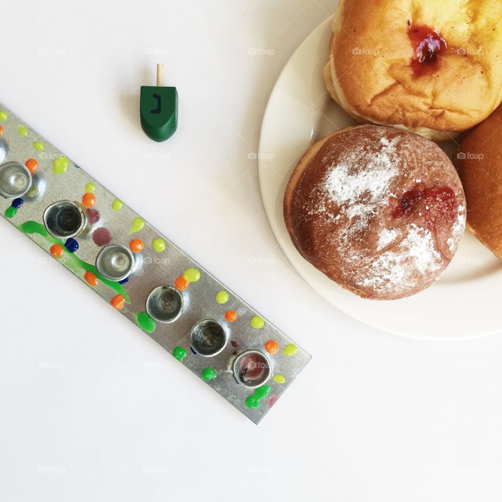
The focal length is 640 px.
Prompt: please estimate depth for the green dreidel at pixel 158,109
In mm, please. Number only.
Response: 332

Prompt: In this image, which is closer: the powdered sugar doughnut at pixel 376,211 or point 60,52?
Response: powdered sugar doughnut at pixel 376,211

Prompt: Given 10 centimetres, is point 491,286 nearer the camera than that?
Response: no

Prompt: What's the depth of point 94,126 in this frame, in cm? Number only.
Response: 34.9

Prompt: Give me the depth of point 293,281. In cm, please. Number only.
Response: 34.7

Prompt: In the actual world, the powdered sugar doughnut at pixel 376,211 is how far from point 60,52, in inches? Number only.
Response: 7.8

